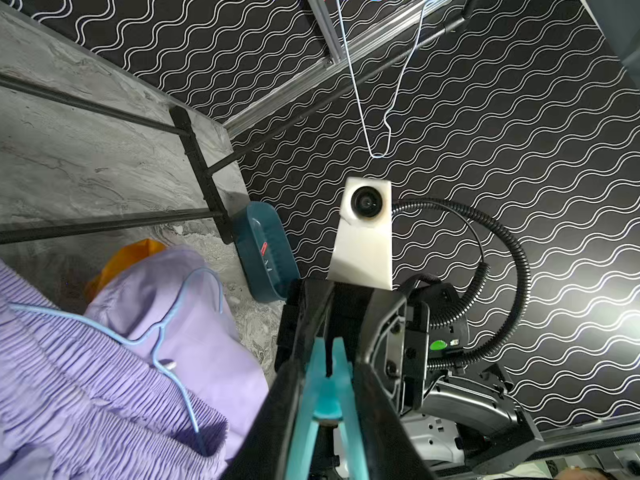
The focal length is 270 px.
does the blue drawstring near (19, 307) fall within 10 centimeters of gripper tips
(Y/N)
N.
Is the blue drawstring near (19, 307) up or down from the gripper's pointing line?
Down.
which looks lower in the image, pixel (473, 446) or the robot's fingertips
Pixel (473, 446).
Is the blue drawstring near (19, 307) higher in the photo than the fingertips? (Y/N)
Y.
